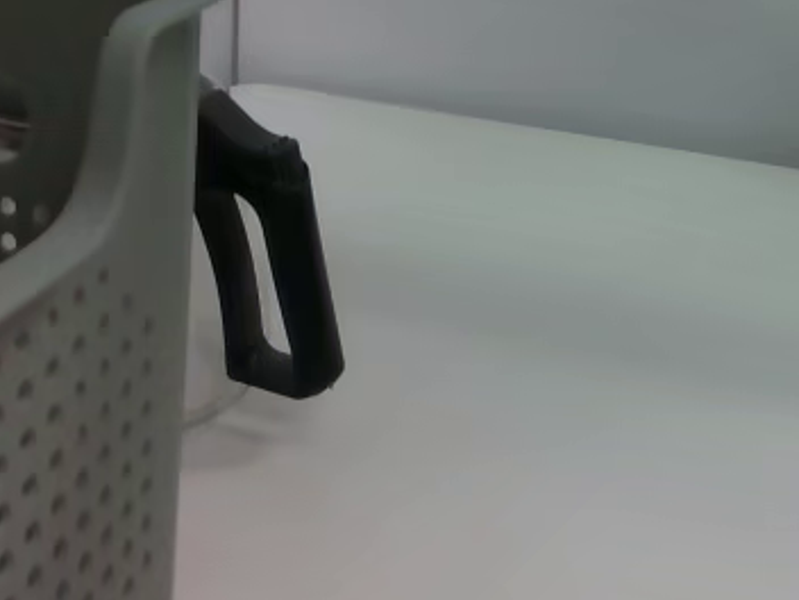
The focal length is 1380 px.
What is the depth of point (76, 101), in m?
0.35
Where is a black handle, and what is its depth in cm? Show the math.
Location: (246, 162)
Endpoints: (235, 103), (289, 395)
Apparent size = √((289 − 235)² + (395 − 103)²) = 297 px
Actual size ≈ 10.3 cm
Distance from the camera = focal length × actual size ÷ apparent size = 1380 × 10.3 ÷ 297 = 47.9 cm
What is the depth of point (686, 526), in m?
0.47
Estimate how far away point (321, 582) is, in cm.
42.4
